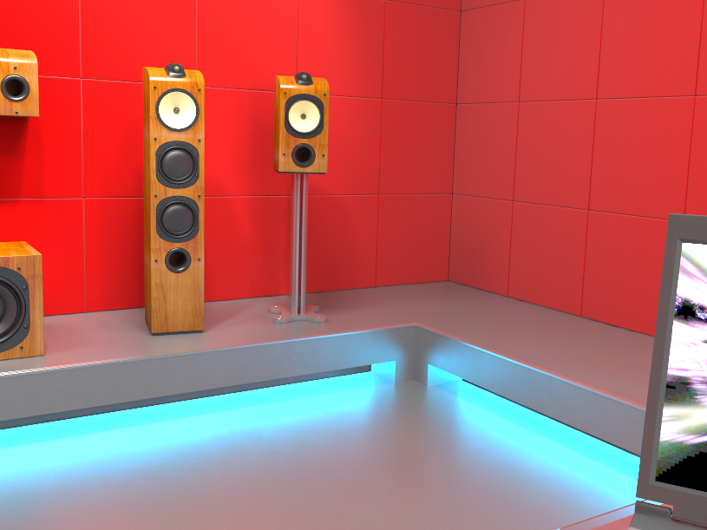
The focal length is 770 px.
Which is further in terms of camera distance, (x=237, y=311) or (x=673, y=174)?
(x=237, y=311)

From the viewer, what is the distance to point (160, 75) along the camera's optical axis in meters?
2.90

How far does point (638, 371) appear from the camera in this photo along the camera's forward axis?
2726 mm

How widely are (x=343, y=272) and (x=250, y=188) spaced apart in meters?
0.70

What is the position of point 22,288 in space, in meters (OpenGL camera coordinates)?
(-1.13, -0.08, -2.66)

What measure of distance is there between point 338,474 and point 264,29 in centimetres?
216

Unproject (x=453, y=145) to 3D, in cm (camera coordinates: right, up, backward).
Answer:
(56, 67, -429)

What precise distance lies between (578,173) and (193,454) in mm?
2126

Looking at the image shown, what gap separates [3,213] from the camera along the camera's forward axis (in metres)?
3.15

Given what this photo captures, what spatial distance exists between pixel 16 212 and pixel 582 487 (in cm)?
241

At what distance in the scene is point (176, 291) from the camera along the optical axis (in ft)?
9.95

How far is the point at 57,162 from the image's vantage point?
3229 millimetres

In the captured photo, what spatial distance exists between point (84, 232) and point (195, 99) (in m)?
0.84

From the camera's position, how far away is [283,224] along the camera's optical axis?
3.81m

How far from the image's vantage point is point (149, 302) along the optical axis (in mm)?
3057

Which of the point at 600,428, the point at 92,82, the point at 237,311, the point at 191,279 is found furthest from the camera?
the point at 237,311

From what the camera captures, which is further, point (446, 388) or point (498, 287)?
point (498, 287)

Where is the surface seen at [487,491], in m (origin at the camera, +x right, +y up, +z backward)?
(0.41, -0.68, -2.32)

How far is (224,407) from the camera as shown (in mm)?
2982

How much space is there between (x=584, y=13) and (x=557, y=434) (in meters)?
1.90

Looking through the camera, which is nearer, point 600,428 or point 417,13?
point 600,428

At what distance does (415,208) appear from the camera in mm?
4217

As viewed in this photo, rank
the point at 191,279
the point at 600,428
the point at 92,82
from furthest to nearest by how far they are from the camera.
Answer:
the point at 92,82
the point at 191,279
the point at 600,428
